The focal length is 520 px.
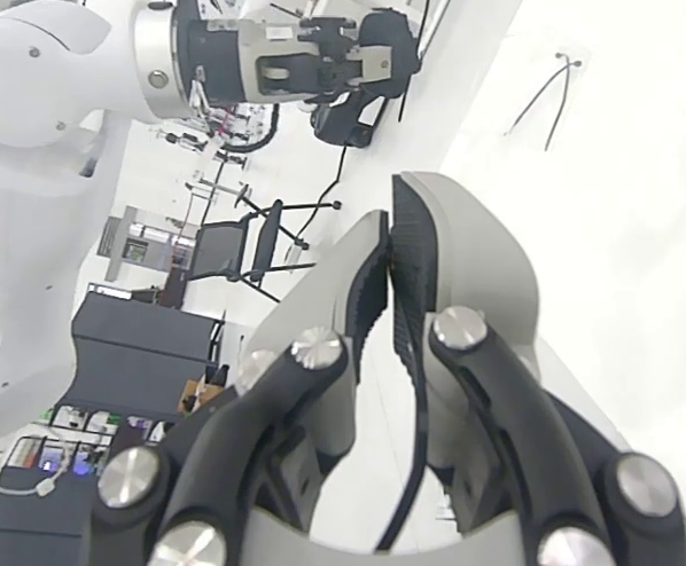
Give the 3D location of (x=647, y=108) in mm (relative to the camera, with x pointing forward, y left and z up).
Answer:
(299, -197, 114)

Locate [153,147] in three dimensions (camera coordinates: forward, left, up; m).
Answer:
(5.053, 1.846, 1.385)

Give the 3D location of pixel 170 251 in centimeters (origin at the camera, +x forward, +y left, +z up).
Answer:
(524.2, 168.2, 37.1)

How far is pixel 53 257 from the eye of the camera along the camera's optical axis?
0.40 meters

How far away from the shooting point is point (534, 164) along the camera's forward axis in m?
0.40

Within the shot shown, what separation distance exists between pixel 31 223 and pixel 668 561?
407 millimetres

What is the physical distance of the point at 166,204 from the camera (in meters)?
5.18

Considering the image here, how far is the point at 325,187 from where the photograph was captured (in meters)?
3.55

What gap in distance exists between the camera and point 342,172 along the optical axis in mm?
3363

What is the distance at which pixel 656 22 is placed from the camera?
0.30 m

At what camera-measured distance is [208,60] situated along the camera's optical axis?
0.32 metres

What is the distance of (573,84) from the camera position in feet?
1.23

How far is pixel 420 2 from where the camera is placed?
9.033 ft
